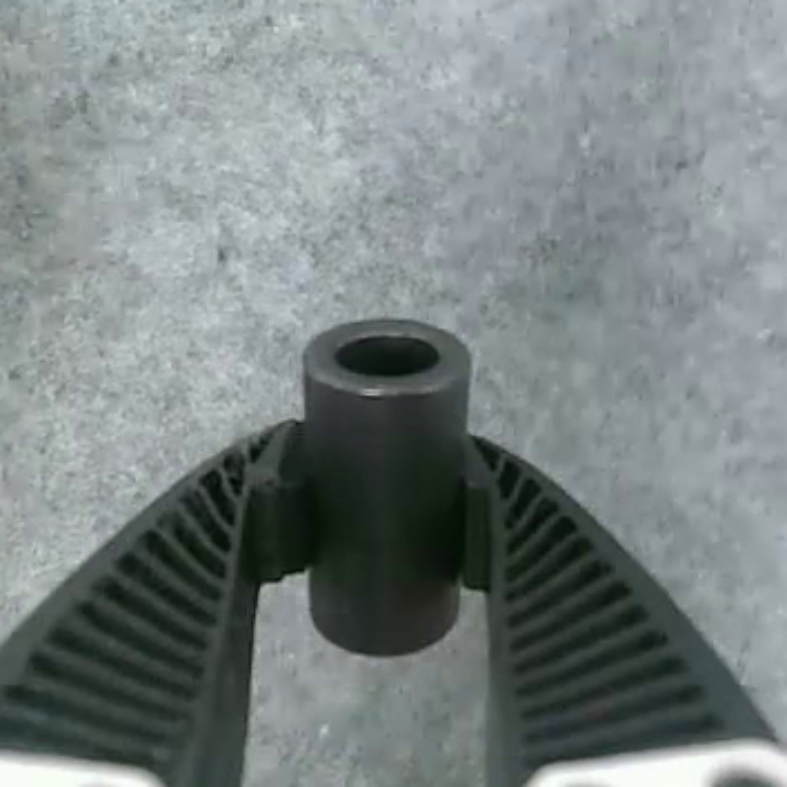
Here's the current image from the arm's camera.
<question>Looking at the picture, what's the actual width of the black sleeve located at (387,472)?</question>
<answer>1.8 cm</answer>
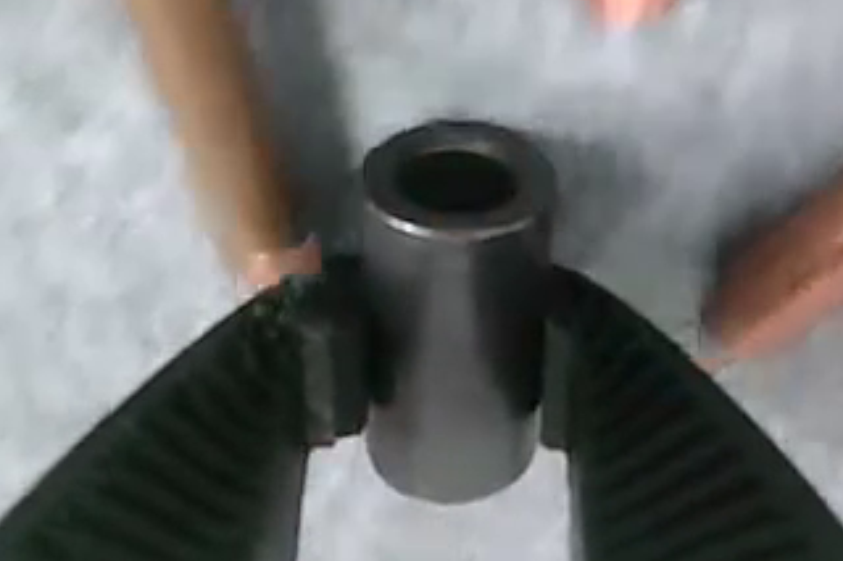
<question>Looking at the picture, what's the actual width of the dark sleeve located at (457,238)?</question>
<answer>1.6 cm</answer>
